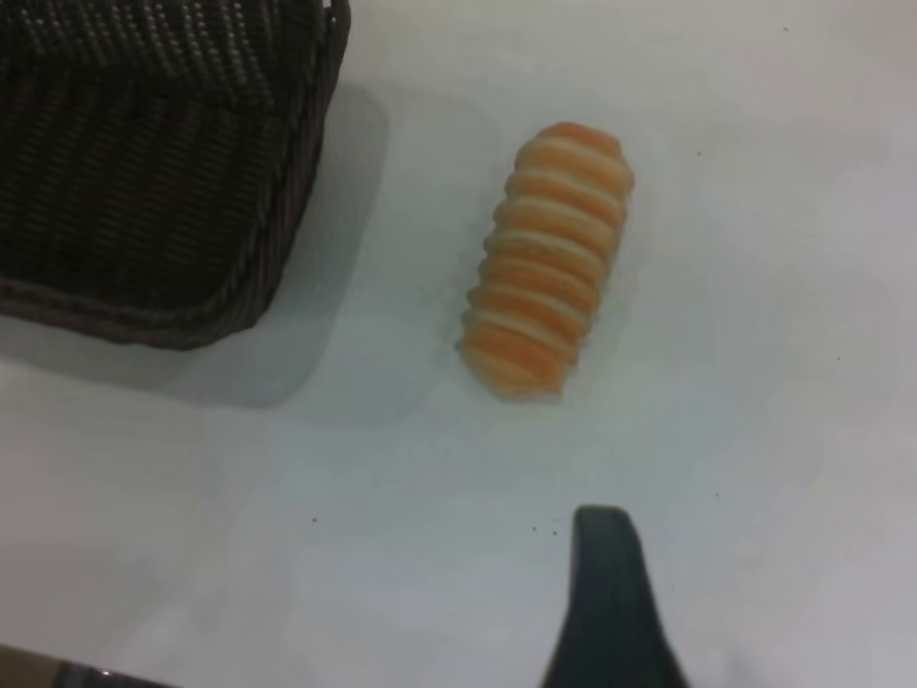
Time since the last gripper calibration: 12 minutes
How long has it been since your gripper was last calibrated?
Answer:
It has been 12 minutes since the last gripper calibration.
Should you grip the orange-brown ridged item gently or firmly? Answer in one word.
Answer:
Gently
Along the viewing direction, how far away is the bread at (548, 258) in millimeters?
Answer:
418
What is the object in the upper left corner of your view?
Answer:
A dark woven basket
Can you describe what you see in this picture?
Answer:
A ridged, orange-brown piece of bread lies on a white surface beside a dark woven basket, with a dark gripper finger at the bottom edge.
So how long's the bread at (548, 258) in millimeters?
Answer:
145
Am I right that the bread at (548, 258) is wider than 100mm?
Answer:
no
